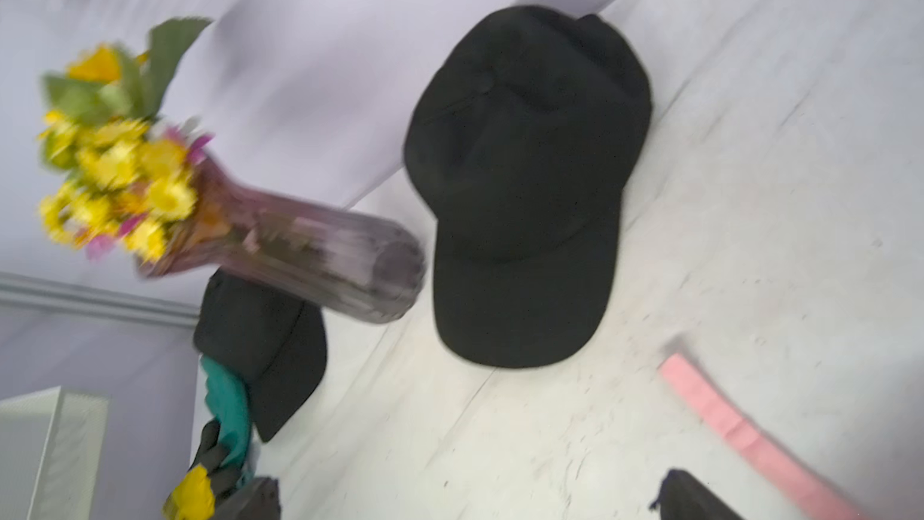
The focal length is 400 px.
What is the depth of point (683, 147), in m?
0.285
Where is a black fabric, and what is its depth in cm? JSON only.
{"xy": [533, 108], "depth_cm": 26.6}
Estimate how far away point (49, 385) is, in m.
0.589
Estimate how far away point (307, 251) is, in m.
0.341
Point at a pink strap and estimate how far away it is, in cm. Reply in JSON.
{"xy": [840, 519], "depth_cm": 19.5}
